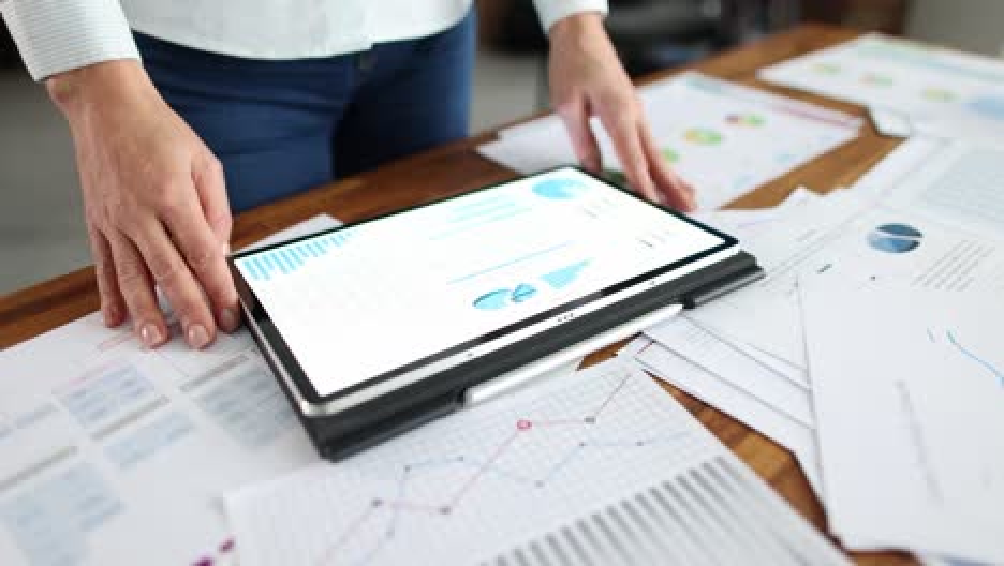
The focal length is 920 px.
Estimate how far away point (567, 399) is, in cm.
44.9
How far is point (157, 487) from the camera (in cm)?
40.3
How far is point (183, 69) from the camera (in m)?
0.611
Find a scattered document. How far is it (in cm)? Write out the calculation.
Location: (698, 138)
Endpoints: (479, 151), (857, 129)
Size in the image = sqrt((857 - 479)^2 + (151 - 129)^2) = 379 px
True size: about 31.1 cm
Distance = focal length * true size / size in the image = 920 * 31.1 / 379 = 75.5 cm
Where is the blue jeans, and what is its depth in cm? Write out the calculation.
Location: (318, 110)
Endpoints: (185, 118), (468, 97)
Size in the image = sqrt((468 - 185)^2 + (118 - 97)^2) = 284 px
True size: about 20.6 cm
Distance = focal length * true size / size in the image = 920 * 20.6 / 284 = 66.7 cm
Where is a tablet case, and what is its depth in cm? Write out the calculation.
Location: (496, 363)
Endpoints: (307, 432), (758, 269)
Size in the image = sqrt((758 - 307)^2 + (432 - 269)^2) = 480 px
True size: about 22.3 cm
Distance = focal length * true size / size in the image = 920 * 22.3 / 480 = 42.7 cm
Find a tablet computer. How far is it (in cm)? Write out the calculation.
Location: (466, 296)
Endpoints: (260, 348), (728, 236)
Size in the image = sqrt((728 - 260)^2 + (348 - 236)^2) = 481 px
True size: about 25.5 cm
Distance = focal length * true size / size in the image = 920 * 25.5 / 481 = 48.8 cm
